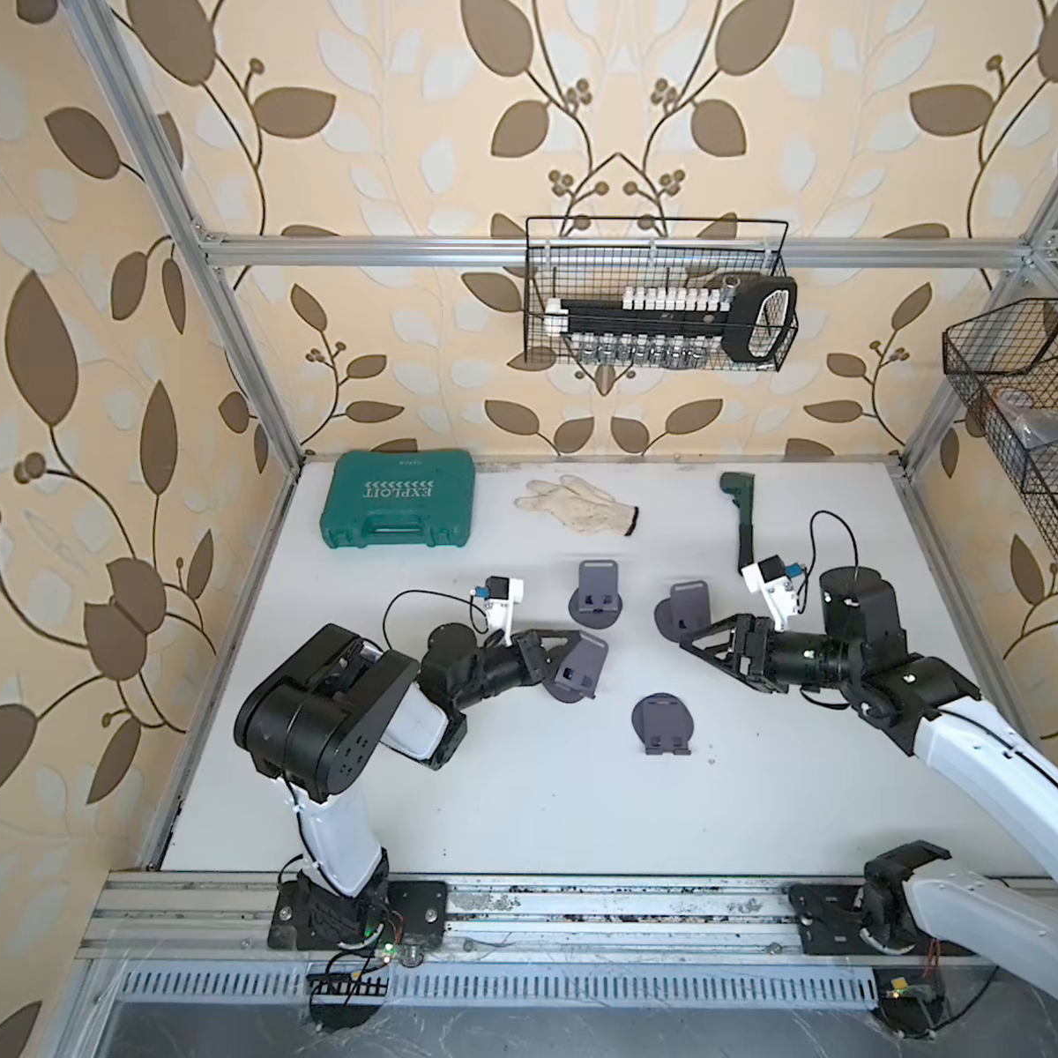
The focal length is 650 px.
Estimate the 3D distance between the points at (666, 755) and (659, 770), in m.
0.024
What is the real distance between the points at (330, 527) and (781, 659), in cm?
73.5
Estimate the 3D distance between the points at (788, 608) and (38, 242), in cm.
89.6
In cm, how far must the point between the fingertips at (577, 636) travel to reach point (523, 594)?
10.1
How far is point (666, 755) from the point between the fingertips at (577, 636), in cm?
19.5
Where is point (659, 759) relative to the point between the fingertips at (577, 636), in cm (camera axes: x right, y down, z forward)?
10.9, 16.1, -2.1
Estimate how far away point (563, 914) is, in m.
0.769
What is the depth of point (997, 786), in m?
0.500
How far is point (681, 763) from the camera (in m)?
0.873
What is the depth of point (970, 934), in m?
0.575
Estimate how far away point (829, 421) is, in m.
1.190
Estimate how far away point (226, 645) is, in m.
1.043
